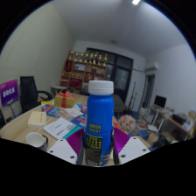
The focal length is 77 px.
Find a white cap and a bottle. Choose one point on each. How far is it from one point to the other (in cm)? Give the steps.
White cap: pixel (101, 87), depth ≈ 8.5 cm
Bottle: pixel (99, 122), depth ≈ 8.6 cm
Difference across the image ≈ 4.0 cm
Depth difference = 8.6 - 8.5 = 0.1 cm
Distance = √(difference across the image² + depth difference²) = √(4.0² + 0.1²) = 4.0 cm
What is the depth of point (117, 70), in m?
3.309
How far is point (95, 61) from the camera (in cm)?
304.7
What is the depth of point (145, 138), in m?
1.354
